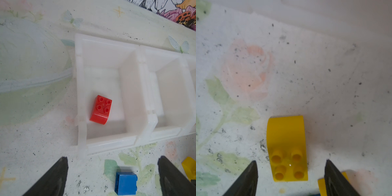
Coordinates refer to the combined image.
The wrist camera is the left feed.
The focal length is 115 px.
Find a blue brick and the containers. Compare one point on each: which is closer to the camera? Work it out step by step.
Blue brick: pixel (125, 183), depth ≈ 21.1 cm
Containers: pixel (110, 143), depth ≈ 19.0 cm
Compare the depths: 19.0 < 21.1
Closer to the camera: containers
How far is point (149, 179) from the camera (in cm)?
24.7
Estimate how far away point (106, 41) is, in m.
0.194
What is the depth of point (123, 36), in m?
0.318
